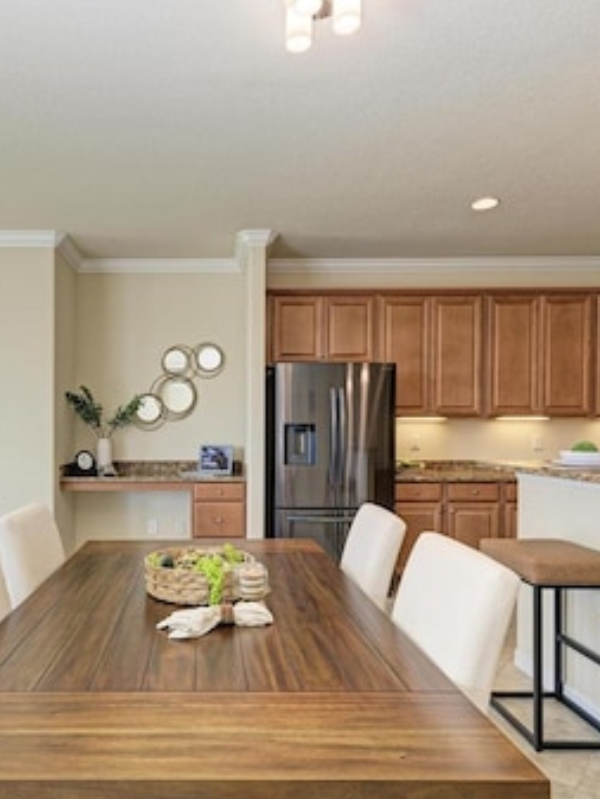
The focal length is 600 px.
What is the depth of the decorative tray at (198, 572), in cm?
163.4
